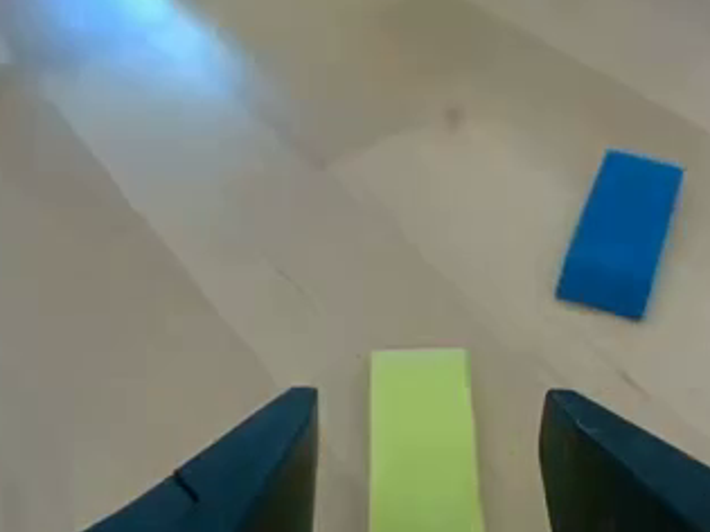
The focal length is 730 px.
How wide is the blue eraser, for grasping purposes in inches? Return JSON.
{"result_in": 0.8}
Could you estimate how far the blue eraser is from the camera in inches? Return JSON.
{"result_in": 6.6}
